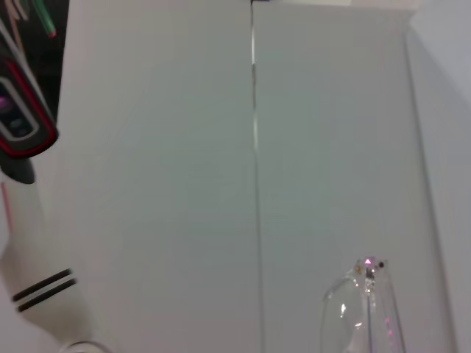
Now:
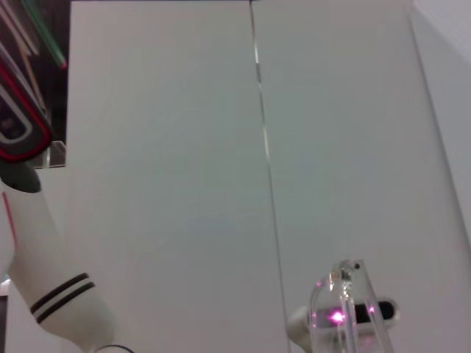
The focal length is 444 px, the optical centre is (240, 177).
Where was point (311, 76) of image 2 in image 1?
[305, 81]
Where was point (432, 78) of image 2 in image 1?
[420, 94]
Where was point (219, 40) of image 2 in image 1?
[218, 36]
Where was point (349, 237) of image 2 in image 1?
[326, 242]
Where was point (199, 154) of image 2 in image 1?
[189, 149]
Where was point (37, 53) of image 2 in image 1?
[26, 18]
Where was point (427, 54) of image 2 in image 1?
[418, 70]
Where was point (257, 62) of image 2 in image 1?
[253, 62]
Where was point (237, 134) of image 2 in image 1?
[227, 132]
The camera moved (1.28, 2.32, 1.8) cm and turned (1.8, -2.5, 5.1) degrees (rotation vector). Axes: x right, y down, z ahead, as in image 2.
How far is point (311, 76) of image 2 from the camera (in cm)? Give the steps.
In image 1: (305, 81)
Lens distortion: small
Corrected for the turn = (305, 81) rotated by (-1.8, 2.5, -5.1) degrees = (316, 89)
Shift in y = 89 − 76 = 13 px
Pixels from centre = 89 − 177 = -88 px
Depth = (focal length × move down − pixels from centre × move ahead) / shift = (444 × 2.32 − (-88) × 1.8) / 13 = (1030.08 − (-158.4)) / 13 = 1188.48 / 13 = 91.4 cm
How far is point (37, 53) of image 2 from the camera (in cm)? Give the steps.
In image 1: (26, 18)
Lens distortion: small
Corrected for the turn = (26, 18) rotated by (-1.8, 2.5, -5.1) degrees = (39, 55)
Shift in x = 39 − 37 = 2 px, too small to triangulate
Depth ≈ 341.2 cm
